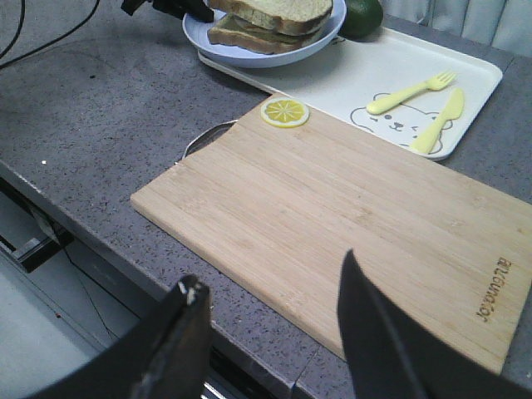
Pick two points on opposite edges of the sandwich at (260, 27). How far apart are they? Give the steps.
True size ≈ 15.1 cm
Edges: (213, 27), (322, 27)
Size in pixels = 322 - 213 = 109 px
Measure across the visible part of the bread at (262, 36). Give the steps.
True size ≈ 13.6 cm
Edges: (212, 27), (307, 44)
Size in pixels = √((307 - 212)² + (44 - 27)²) = 97 px
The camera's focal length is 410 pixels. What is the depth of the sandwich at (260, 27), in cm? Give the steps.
Distance from the camera = focal length · true size / size in pixels = 410 · 15.1 / 109 = 56.8 cm
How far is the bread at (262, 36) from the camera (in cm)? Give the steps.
Distance from the camera = focal length · true size / size in pixels = 410 · 13.6 / 97 = 57.5 cm
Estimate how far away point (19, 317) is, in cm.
120.9
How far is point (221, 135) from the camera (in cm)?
46.8
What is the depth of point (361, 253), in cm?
35.1
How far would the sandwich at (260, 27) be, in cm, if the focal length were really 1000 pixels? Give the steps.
Distance from the camera = focal length · true size / size in pixels = 1000 · 15.1 / 109 = 138.5 cm
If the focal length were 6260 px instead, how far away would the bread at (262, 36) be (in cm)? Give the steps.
Distance from the camera = focal length · true size / size in pixels = 6260 · 13.6 / 97 = 877.7 cm
